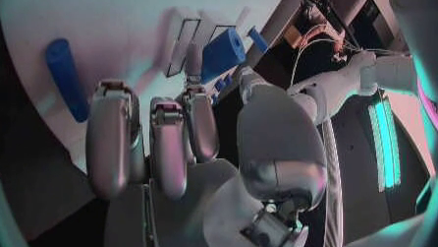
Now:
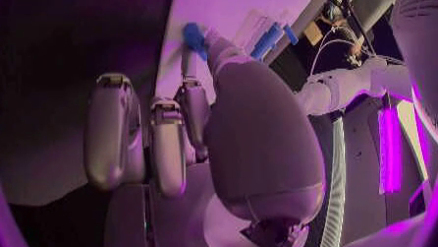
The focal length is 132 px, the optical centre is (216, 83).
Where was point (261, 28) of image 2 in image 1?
[196, 39]
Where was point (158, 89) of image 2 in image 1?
[67, 143]
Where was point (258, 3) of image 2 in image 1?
[179, 0]
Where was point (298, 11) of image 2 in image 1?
[267, 10]
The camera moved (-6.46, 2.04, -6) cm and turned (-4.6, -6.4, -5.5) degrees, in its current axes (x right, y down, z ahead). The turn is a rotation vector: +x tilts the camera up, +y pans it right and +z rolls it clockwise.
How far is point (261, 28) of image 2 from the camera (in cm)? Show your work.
Same point in image 1: (196, 39)
Lens distortion: too large to triangulate
Depth by eye ≈ 17.3 cm
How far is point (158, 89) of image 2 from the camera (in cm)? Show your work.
Same point in image 1: (67, 143)
Lens distortion: too large to triangulate
Depth by eye ≈ 14.9 cm
